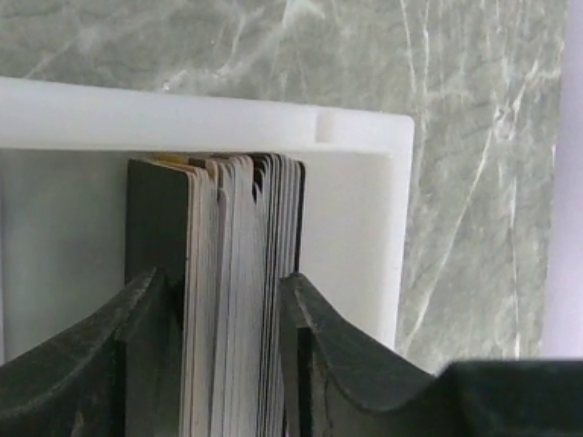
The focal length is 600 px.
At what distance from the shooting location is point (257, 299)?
0.161 meters

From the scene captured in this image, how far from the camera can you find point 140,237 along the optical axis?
0.568 feet

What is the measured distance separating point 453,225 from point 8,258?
0.242 metres

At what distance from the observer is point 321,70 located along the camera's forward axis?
245mm

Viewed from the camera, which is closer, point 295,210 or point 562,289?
point 295,210

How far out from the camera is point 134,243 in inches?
6.98

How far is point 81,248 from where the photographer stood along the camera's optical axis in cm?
18.0

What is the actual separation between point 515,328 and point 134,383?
355 mm

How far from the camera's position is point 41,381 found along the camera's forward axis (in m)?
0.080

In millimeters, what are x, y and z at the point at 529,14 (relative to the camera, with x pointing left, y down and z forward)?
(-142, -123, 366)

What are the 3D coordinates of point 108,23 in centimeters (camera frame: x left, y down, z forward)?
(5.5, -5.9, 17.6)

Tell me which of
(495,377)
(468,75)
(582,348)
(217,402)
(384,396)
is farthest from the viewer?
(582,348)

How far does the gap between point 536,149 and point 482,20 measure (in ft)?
0.359

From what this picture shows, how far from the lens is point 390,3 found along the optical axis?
271 mm

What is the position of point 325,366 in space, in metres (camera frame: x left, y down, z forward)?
(-0.005, 0.021, 0.086)

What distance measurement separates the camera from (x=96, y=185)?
180mm

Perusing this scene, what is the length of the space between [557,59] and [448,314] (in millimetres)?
189

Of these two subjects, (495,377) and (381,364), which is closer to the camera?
(495,377)

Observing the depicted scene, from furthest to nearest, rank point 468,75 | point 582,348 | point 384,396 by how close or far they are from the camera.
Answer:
point 582,348
point 468,75
point 384,396

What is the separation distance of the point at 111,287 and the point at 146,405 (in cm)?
7.2

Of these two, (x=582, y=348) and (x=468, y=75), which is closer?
(x=468, y=75)

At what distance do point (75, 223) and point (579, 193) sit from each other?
1.356 feet

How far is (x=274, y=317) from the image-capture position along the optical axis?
0.166 meters
